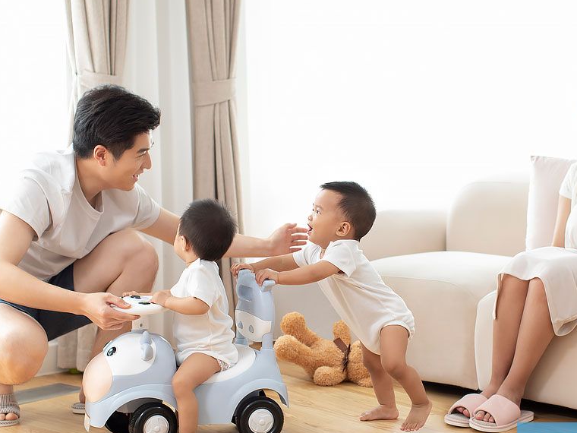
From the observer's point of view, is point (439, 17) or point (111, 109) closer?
point (111, 109)

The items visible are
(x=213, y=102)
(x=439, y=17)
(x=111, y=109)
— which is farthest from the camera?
(x=439, y=17)

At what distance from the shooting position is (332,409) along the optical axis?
2.83 m

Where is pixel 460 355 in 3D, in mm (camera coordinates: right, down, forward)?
(537, 436, 2921)

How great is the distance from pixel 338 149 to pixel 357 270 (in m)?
1.65

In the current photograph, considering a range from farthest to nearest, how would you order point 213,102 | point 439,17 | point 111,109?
1. point 439,17
2. point 213,102
3. point 111,109

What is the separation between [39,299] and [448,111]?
8.72 ft

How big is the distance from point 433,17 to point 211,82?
4.34 feet

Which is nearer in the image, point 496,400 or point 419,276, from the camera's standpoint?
point 496,400

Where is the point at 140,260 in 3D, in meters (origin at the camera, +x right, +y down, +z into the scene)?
(-0.43, 0.13, 2.78)

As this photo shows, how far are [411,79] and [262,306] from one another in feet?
7.18

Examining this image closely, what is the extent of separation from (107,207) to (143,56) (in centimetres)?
98

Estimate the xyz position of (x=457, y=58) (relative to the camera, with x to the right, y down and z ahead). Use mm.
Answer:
(827, -775, 4615)

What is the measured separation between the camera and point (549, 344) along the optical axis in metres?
2.64

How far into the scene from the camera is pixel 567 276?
2.53m

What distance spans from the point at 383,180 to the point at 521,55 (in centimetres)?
124

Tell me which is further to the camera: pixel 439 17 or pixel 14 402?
pixel 439 17

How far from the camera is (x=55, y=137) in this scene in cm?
340

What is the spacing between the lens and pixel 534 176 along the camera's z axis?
3.22 m

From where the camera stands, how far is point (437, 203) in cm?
448

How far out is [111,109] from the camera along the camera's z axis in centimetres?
253

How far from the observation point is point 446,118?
4558mm

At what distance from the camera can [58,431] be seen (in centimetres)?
265
